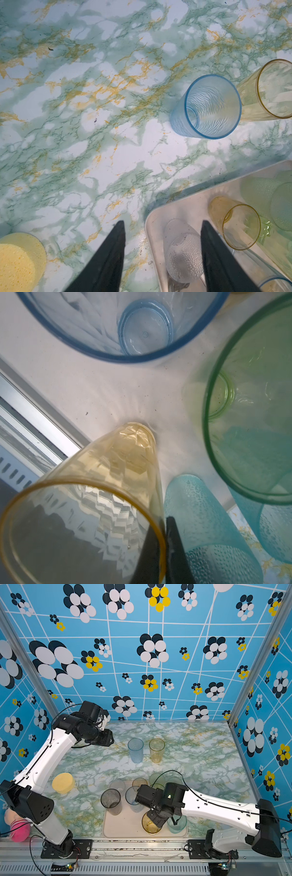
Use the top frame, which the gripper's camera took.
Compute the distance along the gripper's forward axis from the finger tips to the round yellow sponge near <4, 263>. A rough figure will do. 4 inches in the pointing direction.
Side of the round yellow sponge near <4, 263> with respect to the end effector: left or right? Left, I think.
